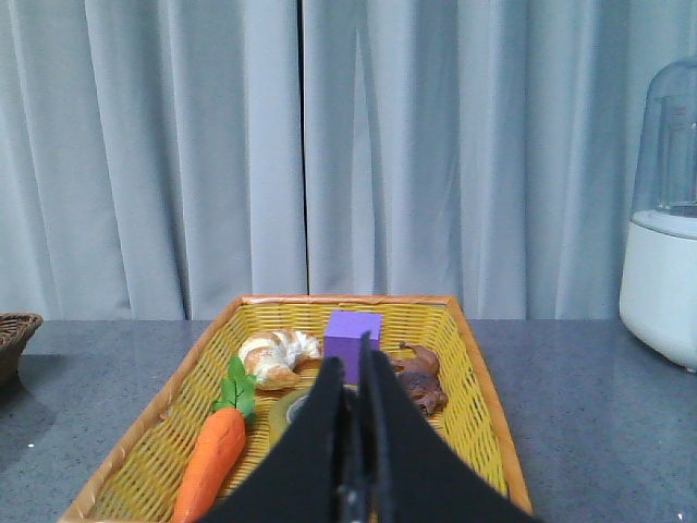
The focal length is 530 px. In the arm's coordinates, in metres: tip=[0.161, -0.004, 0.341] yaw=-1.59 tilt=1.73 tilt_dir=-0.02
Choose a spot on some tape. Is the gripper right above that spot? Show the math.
Tape: pixel (285, 409)
Where the gripper would land: below the picture
Error right in the picture ≈ -0.068 m
Error up in the picture ≈ 0.315 m
Picture right, in the arm's axes = (cos(yaw), sin(yaw)) = (cos(-1.59), sin(-1.59)) = (-0.019, -1.000)
Picture up, in the arm's axes = (-sin(yaw), cos(yaw)) = (1.000, -0.019)
Move = error right · picture right + error up · picture up = -0.068 · (-0.019, -1.000) + 0.315 · (1.000, -0.019) = (0.316, 0.062) m
Goal = tip + move = (0.161, -0.004) + (0.316, 0.062) = (0.477, 0.058) m
Distance to move = √(0.316² + 0.062²) = 0.322 m
Lined up (within 0.02 m)? 0.322 ≥ 0.02, so no
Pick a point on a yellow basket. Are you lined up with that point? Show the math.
Yellow basket: pixel (479, 381)
Where the gripper would land: below the picture
Error right in the picture ≈ 0.103 m
Error up in the picture ≈ 0.339 m
Picture right, in the arm's axes = (cos(yaw), sin(yaw)) = (cos(-1.59), sin(-1.59)) = (-0.019, -1.000)
Picture up, in the arm's axes = (-sin(yaw), cos(yaw)) = (1.000, -0.019)
Move = error right · picture right + error up · picture up = 0.103 · (-0.019, -1.000) + 0.339 · (1.000, -0.019) = (0.337, -0.109) m
Goal = tip + move = (0.161, -0.004) + (0.337, -0.109) = (0.498, -0.113) m
Distance to move = √(0.337² + (-0.109)²) = 0.354 m
Lined up (within 0.02 m)? 0.354 ≥ 0.02, so no
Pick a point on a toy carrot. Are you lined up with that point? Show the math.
Toy carrot: pixel (210, 463)
Where the gripper would land: below the picture
Error right in the picture ≈ -0.124 m
Error up in the picture ≈ 0.277 m
Picture right, in the arm's axes = (cos(yaw), sin(yaw)) = (cos(-1.59), sin(-1.59)) = (-0.019, -1.000)
Picture up, in the arm's axes = (-sin(yaw), cos(yaw)) = (1.000, -0.019)
Move = error right · picture right + error up · picture up = -0.124 · (-0.019, -1.000) + 0.277 · (1.000, -0.019) = (0.279, 0.119) m
Goal = tip + move = (0.161, -0.004) + (0.279, 0.119) = (0.440, 0.115) m
Distance to move = √(0.279² + 0.119²) = 0.303 m
Lined up (within 0.02 m)? 0.303 ≥ 0.02, so no
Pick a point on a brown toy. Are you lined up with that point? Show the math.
Brown toy: pixel (420, 384)
Where the gripper would land: below the picture
Error right in the picture ≈ 0.057 m
Error up in the picture ≈ 0.398 m
Picture right, in the arm's axes = (cos(yaw), sin(yaw)) = (cos(-1.59), sin(-1.59)) = (-0.019, -1.000)
Picture up, in the arm's axes = (-sin(yaw), cos(yaw)) = (1.000, -0.019)
Move = error right · picture right + error up · picture up = 0.057 · (-0.019, -1.000) + 0.398 · (1.000, -0.019) = (0.397, -0.065) m
Goal = tip + move = (0.161, -0.004) + (0.397, -0.065) = (0.558, -0.069) m
Distance to move = √(0.397² + (-0.065)²) = 0.402 m
Lined up (within 0.02 m)? 0.402 ≥ 0.02, so no
